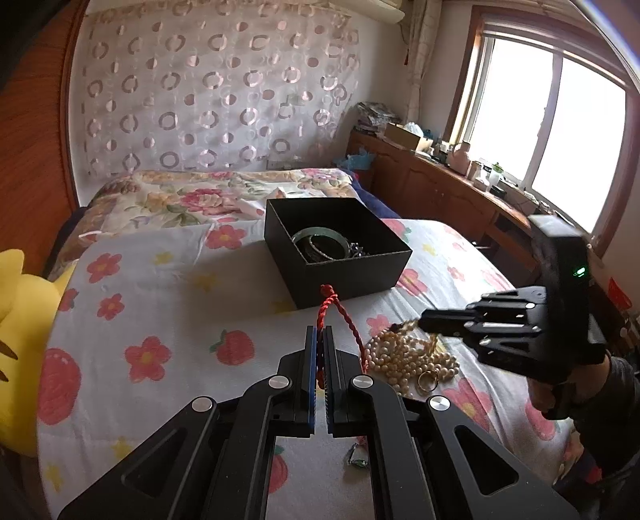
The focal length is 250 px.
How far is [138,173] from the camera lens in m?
0.935

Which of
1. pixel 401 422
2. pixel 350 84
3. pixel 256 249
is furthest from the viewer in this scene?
pixel 350 84

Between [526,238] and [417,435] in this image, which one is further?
[526,238]

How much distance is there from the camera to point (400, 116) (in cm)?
182.8

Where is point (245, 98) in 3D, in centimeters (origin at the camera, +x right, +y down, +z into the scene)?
(-56.5, -132.5, 147.7)

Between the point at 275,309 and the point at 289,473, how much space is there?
0.490ft

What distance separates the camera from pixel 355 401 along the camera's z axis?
0.236 ft

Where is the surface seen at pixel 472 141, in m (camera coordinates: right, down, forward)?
(1.250, -1.072, 1.516)

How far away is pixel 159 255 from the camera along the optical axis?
0.251 meters

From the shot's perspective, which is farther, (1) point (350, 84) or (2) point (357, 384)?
(1) point (350, 84)

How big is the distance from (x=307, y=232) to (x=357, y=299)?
0.099 m

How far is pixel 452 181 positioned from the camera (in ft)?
4.248

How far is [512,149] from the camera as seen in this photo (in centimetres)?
122.3

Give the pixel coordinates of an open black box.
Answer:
[340, 256]

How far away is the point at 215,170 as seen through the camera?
176.0 cm

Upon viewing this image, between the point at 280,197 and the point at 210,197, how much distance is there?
0.314m

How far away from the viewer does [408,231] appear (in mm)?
419

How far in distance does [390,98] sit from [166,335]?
2.558m
